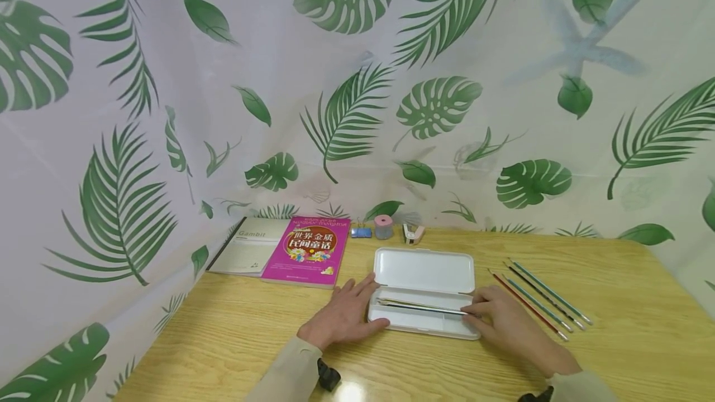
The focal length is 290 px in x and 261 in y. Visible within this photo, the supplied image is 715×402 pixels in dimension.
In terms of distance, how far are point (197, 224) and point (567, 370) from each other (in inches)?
25.06

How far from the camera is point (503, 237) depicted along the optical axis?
0.708 meters

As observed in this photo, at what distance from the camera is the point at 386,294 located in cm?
58.2

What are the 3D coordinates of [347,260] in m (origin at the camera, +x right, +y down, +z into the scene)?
(-0.002, 0.155, 0.672)

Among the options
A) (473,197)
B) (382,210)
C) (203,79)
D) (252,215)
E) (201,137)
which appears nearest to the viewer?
(203,79)

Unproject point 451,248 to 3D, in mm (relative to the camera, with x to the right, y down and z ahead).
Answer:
(244, 126, 679)

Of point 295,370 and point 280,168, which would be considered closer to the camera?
point 295,370

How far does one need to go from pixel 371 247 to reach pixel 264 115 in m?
0.409

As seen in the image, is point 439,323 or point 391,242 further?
point 391,242

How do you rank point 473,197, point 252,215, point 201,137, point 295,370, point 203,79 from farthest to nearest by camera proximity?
point 252,215
point 473,197
point 201,137
point 203,79
point 295,370

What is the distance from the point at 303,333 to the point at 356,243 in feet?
0.992

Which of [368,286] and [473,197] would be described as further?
[473,197]

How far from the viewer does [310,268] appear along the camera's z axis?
25.48 inches

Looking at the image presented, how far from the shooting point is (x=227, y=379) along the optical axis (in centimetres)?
48.9

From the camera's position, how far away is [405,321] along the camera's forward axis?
0.533 metres

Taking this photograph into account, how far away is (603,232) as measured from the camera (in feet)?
2.192

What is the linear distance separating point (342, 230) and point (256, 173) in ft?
0.859

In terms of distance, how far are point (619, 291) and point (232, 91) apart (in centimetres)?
85.5

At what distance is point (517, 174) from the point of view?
1.980 ft

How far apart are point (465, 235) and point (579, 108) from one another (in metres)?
0.368

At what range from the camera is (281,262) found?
2.183 ft

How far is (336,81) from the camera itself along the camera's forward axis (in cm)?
52.5

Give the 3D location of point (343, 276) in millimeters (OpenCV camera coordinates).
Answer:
(-10, 185, 638)
